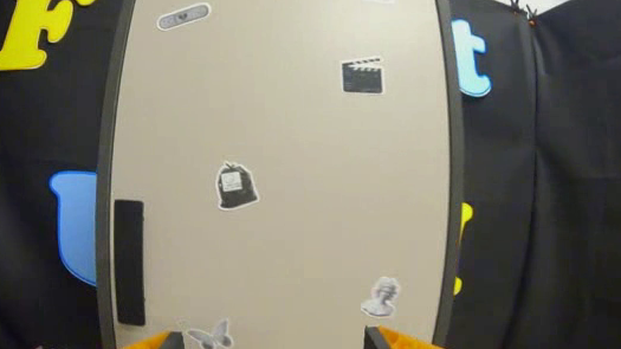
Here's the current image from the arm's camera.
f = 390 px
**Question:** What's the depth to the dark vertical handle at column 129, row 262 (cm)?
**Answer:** 34.7 centimetres.

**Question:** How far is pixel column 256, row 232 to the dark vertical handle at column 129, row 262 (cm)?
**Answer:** 13.3 centimetres.

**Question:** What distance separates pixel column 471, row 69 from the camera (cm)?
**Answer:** 100.6 centimetres.

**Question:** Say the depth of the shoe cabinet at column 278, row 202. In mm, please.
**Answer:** 369 millimetres.

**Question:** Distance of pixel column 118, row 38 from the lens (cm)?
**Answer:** 36.9 centimetres.

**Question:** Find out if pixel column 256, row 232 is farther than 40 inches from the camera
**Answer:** No.

